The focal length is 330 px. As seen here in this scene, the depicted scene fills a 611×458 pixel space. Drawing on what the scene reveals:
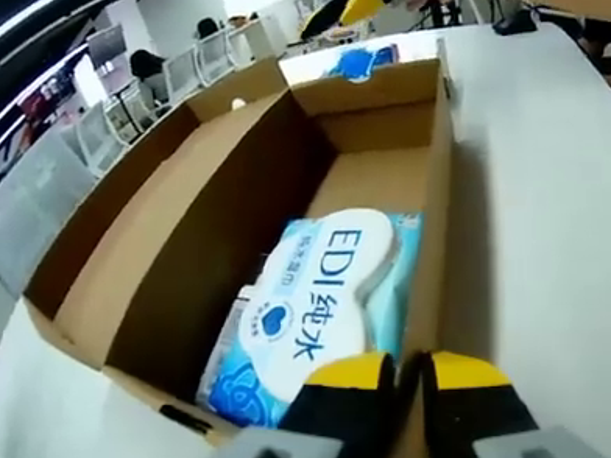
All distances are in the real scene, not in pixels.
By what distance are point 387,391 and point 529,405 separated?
10.6cm

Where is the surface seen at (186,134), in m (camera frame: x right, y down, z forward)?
(-0.154, -0.111, 0.379)

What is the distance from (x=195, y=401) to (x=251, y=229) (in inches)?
5.46

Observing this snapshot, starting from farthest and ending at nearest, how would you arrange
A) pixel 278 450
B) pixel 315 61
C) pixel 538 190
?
pixel 315 61
pixel 538 190
pixel 278 450

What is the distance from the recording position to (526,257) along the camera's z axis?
18.0cm

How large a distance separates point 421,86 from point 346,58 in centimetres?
19.5

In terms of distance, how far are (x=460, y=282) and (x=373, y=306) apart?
84 millimetres

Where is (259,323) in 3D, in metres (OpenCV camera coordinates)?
(-0.025, 0.047, 0.160)

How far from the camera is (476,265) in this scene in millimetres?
196

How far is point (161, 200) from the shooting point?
259mm

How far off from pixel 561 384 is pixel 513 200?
149 millimetres

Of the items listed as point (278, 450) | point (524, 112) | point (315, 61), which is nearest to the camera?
point (278, 450)

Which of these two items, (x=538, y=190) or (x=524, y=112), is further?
(x=524, y=112)

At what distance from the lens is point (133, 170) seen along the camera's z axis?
32.3 cm

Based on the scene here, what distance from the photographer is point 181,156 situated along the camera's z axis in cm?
32.6

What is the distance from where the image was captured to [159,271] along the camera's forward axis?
0.629ft

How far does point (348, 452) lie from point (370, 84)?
285 millimetres

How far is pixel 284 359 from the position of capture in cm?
13.9

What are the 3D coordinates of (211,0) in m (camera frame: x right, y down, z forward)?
(-1.778, -3.456, 4.159)

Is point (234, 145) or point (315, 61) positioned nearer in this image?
point (234, 145)

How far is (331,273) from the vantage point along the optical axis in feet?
0.528

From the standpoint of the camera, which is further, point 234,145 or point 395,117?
point 395,117

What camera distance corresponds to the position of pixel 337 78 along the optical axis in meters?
0.282
